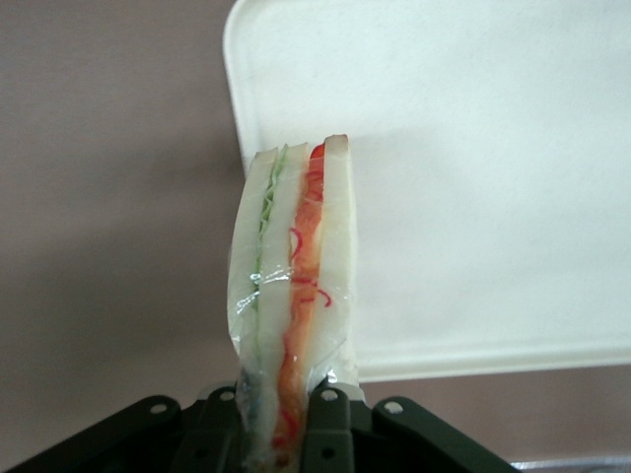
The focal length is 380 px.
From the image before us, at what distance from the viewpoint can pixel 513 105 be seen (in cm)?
22.7

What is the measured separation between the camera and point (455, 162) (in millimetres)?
240

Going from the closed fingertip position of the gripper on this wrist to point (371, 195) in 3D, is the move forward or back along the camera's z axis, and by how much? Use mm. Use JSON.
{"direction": "forward", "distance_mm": 84}

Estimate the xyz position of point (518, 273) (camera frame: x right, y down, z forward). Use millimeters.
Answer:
(141, 22, 268)

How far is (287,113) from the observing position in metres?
0.230

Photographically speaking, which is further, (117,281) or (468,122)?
(117,281)

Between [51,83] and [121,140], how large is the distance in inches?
1.95

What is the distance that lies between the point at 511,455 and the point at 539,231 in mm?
213

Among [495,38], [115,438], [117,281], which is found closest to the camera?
[115,438]

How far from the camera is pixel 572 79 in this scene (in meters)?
0.221

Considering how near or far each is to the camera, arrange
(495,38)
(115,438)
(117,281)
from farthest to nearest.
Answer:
1. (117,281)
2. (495,38)
3. (115,438)

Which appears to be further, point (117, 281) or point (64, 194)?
point (117, 281)

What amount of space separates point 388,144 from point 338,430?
0.594 feet

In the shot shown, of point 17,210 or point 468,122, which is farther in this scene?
point 17,210

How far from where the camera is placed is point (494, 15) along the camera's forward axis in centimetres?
21.0

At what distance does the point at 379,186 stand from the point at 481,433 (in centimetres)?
24.1

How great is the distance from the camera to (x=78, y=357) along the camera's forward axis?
310 mm

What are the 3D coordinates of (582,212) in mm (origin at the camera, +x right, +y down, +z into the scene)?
(175, -19, 251)

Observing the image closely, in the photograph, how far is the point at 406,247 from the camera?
0.860 feet

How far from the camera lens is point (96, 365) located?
31.2 cm

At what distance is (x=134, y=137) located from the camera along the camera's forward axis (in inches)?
9.49

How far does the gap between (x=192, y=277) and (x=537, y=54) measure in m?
0.261

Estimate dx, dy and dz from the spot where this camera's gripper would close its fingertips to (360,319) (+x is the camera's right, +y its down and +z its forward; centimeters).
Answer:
(4.3, 0.5, 12.0)

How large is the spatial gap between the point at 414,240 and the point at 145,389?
25.3cm

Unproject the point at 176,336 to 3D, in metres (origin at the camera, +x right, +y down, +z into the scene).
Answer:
(-0.111, 0.074, 0.299)

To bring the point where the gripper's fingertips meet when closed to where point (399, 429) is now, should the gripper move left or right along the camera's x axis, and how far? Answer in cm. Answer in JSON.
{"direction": "right", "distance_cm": 3.4}

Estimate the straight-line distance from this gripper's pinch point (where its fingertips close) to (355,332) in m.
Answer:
0.132
